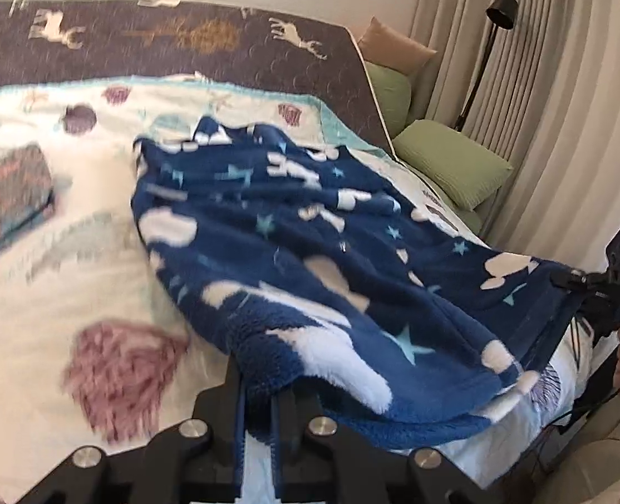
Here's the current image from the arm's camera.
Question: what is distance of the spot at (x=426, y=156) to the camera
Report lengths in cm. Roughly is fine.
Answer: Maybe 131 cm.

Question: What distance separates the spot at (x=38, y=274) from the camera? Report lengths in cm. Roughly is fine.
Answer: It's roughly 25 cm from the lens.

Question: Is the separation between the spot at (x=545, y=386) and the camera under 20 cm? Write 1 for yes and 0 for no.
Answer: 0

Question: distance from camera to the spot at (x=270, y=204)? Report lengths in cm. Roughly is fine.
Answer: The depth is 39 cm.

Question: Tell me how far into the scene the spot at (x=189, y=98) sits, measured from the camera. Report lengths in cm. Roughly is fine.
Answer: I'd say 88 cm.

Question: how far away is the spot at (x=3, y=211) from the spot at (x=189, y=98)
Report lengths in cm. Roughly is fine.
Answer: Looks like 68 cm.

